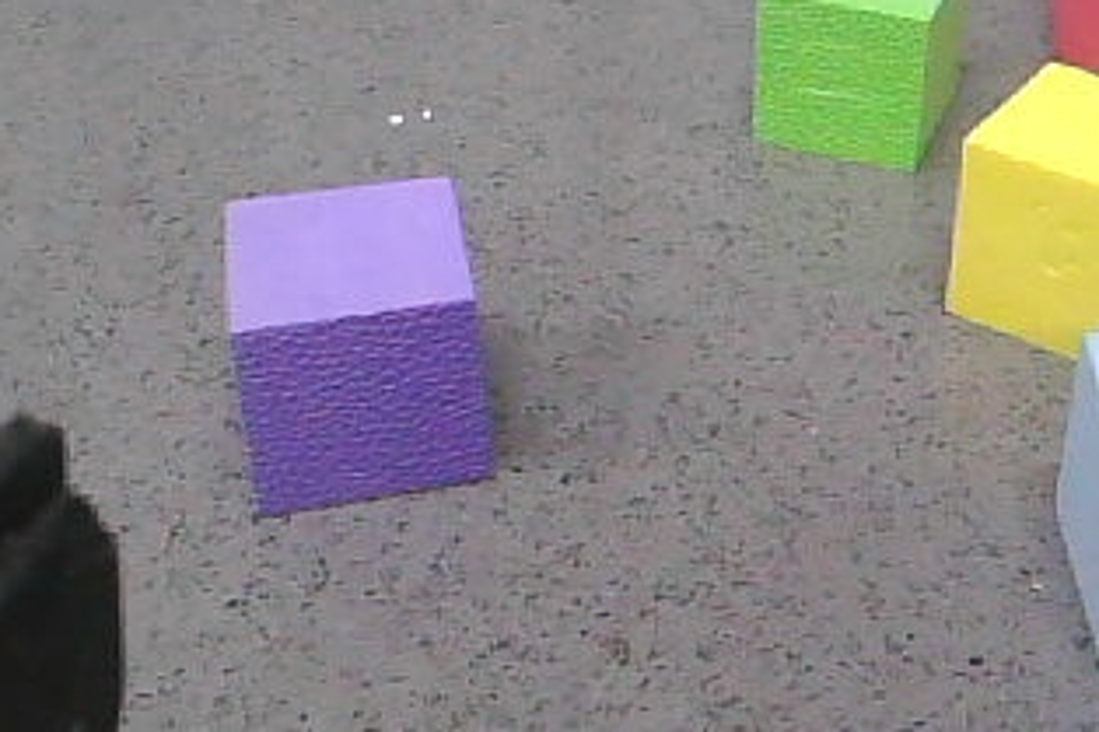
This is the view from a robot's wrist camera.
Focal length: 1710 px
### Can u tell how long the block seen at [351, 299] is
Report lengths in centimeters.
8.1 cm.

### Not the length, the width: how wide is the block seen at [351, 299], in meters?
0.057 m.

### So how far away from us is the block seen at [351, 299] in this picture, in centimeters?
42.3 cm.

